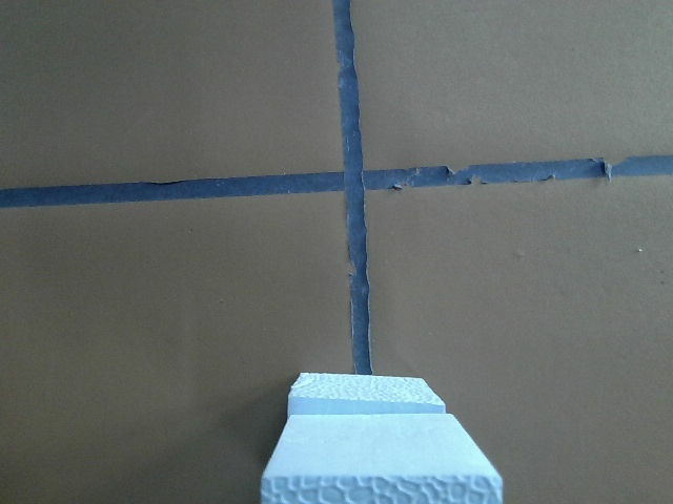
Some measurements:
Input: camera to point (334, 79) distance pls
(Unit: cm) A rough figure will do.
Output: 25 cm
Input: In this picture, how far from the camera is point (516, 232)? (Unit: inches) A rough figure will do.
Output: 10 in
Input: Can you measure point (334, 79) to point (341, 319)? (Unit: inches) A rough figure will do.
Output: 5 in
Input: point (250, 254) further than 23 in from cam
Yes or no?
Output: no
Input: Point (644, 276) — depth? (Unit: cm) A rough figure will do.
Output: 24 cm
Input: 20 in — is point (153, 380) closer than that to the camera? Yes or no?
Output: yes
